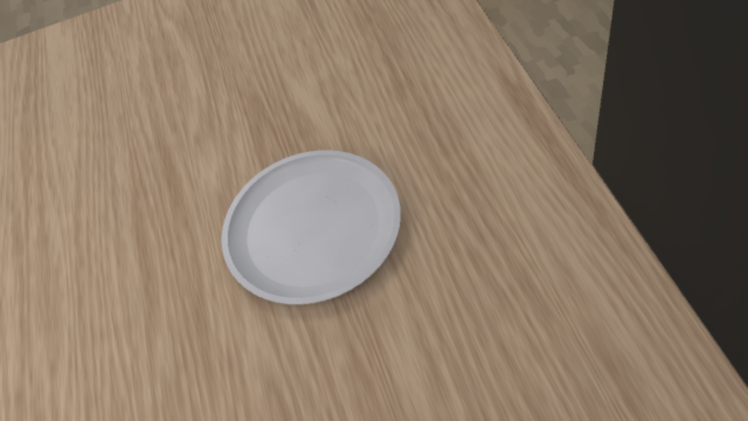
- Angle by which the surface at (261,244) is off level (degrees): 0
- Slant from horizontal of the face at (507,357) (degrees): 0
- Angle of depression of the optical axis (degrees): 54
